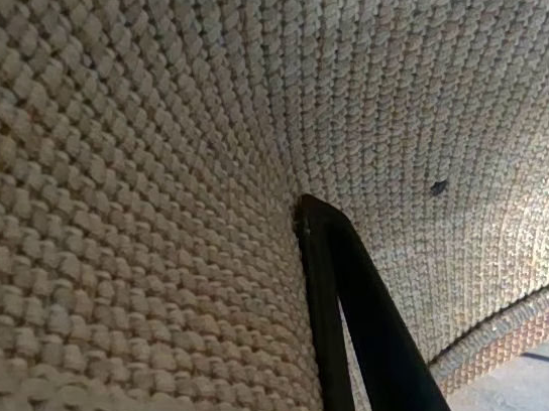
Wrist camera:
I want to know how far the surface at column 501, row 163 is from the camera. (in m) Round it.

0.12 m

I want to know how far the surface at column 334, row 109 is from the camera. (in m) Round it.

0.10 m

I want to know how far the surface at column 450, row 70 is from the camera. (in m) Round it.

0.10 m

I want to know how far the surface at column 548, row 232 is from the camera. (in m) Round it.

0.14 m

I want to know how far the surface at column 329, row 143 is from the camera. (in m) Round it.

0.10 m

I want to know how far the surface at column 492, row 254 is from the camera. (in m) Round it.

0.14 m

